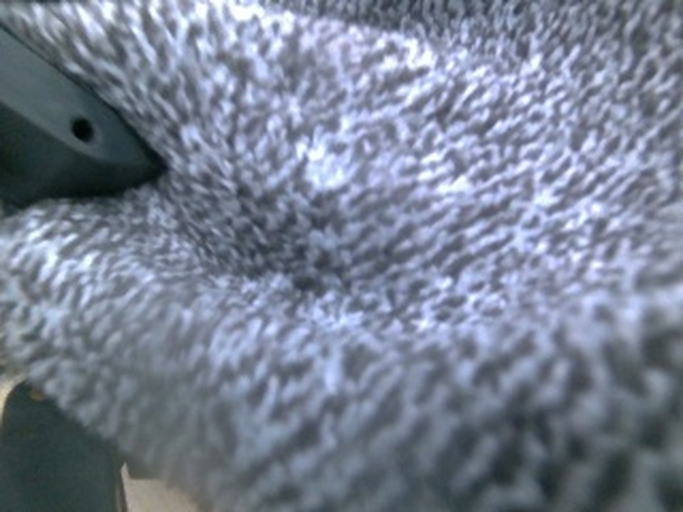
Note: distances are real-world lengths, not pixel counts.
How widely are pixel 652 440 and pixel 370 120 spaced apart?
47 mm

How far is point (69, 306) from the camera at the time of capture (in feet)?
0.166

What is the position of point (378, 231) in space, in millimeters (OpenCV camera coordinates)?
(5, -3, 63)

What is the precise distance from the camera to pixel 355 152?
6.0 cm

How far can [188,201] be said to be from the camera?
0.060 meters

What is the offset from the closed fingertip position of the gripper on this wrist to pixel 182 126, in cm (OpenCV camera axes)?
(-3.0, -2.2, -5.6)

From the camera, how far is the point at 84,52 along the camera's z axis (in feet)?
0.177

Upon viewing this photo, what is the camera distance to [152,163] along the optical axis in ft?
0.182

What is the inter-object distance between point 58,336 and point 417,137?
0.049 meters

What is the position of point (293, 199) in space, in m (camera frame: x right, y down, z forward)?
(-0.006, -0.008, 0.063)

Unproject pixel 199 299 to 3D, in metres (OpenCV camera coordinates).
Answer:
(-0.015, 0.005, 0.049)

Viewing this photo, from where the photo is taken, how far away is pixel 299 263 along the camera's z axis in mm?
64

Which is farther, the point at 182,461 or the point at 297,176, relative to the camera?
the point at 297,176

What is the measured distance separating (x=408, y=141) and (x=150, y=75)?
33mm

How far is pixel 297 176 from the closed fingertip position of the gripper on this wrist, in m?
0.055

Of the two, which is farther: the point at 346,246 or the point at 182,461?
the point at 346,246

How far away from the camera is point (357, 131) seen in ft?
0.200

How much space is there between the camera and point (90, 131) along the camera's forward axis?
4.9cm

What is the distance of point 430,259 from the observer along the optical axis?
0.189ft

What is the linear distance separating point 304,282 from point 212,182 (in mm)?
18
